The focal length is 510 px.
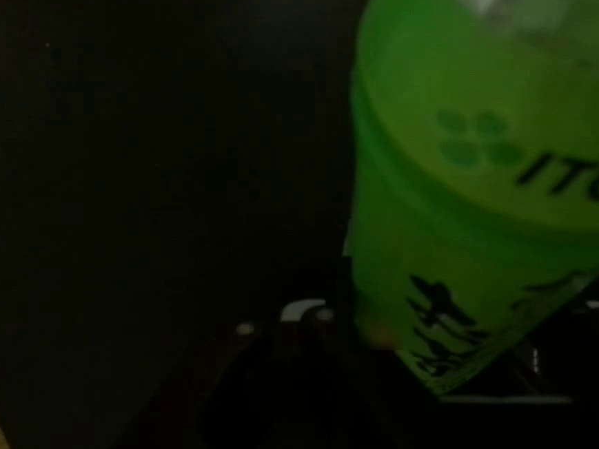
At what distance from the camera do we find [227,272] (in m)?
0.24

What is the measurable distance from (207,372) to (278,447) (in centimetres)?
13.5

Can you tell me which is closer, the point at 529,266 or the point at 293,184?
the point at 529,266

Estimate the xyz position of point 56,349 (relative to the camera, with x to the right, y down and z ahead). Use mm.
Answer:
(-105, 55, 229)

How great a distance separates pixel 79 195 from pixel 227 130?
7.4 centimetres

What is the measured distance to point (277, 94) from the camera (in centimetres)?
25.8

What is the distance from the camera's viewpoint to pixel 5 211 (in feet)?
0.78

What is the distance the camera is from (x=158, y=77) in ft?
0.83

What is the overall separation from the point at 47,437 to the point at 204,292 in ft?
0.28

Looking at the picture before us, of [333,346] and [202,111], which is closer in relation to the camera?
[333,346]

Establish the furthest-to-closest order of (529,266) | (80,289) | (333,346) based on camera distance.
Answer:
(80,289), (333,346), (529,266)

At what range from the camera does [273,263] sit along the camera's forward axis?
0.790 ft

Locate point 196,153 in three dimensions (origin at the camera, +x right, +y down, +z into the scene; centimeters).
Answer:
(-4.9, -3.4, 25.0)

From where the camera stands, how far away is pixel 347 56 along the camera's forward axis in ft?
0.87

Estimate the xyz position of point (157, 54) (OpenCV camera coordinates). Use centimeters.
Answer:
(-6.9, -8.4, 25.7)

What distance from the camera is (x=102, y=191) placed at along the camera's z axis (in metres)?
0.24

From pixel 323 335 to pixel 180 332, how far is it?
0.13 m

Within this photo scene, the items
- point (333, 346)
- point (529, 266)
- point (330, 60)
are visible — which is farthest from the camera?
point (330, 60)

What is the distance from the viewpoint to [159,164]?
9.75 inches

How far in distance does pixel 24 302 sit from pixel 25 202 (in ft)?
0.15

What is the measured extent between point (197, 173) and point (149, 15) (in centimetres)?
8.4

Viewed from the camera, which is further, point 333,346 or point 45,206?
point 45,206

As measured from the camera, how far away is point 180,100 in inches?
9.98
